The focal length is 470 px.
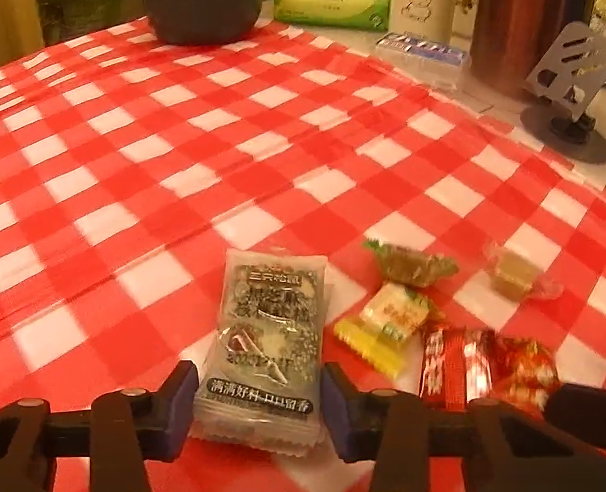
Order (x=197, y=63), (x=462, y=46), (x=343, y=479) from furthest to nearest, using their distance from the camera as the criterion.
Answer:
(x=462, y=46), (x=197, y=63), (x=343, y=479)

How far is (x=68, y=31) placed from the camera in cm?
105.7

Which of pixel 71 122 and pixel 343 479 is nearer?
pixel 343 479

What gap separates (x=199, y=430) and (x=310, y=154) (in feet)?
0.632

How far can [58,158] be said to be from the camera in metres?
0.279

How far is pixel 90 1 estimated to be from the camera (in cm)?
107.5

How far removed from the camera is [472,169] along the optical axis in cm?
28.7

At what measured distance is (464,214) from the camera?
0.254 metres

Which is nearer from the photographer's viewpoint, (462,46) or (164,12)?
(164,12)

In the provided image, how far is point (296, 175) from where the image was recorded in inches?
10.55

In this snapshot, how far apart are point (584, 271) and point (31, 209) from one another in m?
0.316

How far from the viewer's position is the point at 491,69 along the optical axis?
1.294ft

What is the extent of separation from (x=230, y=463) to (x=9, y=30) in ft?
4.065

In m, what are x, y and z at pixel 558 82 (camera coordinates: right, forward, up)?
(0.199, 0.308, 0.125)

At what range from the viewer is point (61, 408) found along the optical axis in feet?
0.508

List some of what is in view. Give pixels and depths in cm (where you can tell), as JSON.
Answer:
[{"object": "grey-black snack packet", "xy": [267, 345], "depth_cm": 15.2}, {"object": "clear-wrapped candy", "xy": [515, 275]}, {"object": "red checked tablecloth", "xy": [84, 187], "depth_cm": 25.5}, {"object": "green candy", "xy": [408, 266], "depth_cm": 20.0}, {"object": "yellow candy", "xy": [383, 326], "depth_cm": 18.3}, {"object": "phone stand", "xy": [569, 106], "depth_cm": 29.8}]

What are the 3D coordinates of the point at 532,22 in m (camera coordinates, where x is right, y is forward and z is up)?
(0.208, 0.347, 0.197)

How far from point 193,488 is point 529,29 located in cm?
42.2
